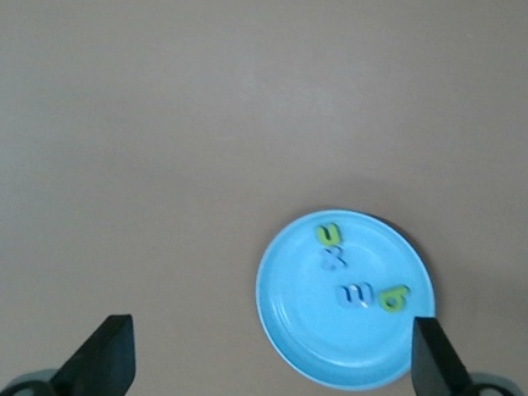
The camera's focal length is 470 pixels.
In the approach direction, what's the distance between the fingertips and the blue plate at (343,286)?
Around 36.3 centimetres
What direction, left or right, puts the gripper in line with the blue plate?
Right
